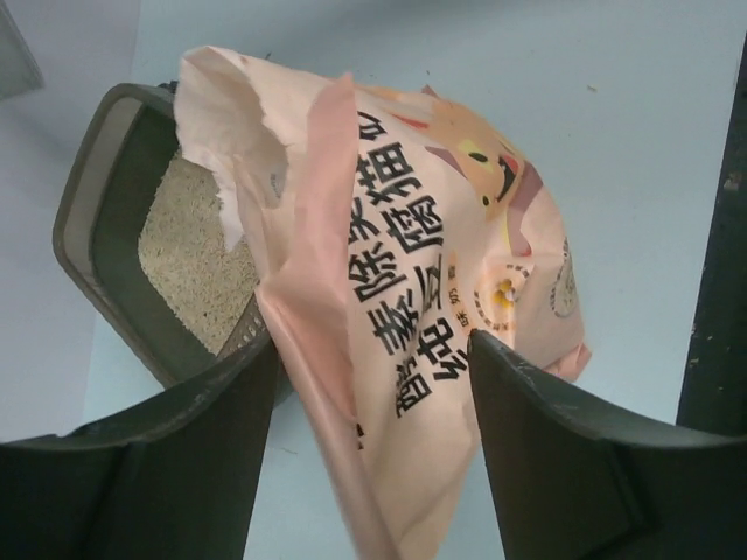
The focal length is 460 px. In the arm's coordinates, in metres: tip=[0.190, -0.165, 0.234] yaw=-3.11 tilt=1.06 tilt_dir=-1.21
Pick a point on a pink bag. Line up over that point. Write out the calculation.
Pink bag: pixel (400, 230)
Spot straight below the gripper: (445, 332)
Offset right in the picture ≈ -0.015 m
Offset up in the picture ≈ 0.045 m
Picture right, in the arm's axes = (cos(yaw), sin(yaw)) = (cos(-3.11), sin(-3.11)) = (-1.000, -0.032)
Picture up, in the arm's axes = (-sin(yaw), cos(yaw)) = (0.032, -1.000)
Move = offset right * picture right + offset up * picture up = -0.015 * (-1.000, -0.032) + 0.045 * (0.032, -1.000) = (0.016, -0.045) m
New position = tip + move = (0.190, -0.165) + (0.016, -0.045) = (0.206, -0.210) m
Distance to move = sqrt(0.016^2 + (-0.045)^2) = 0.048 m
Already lined up (within 0.02 m)? 0.048 >= 0.02, so no
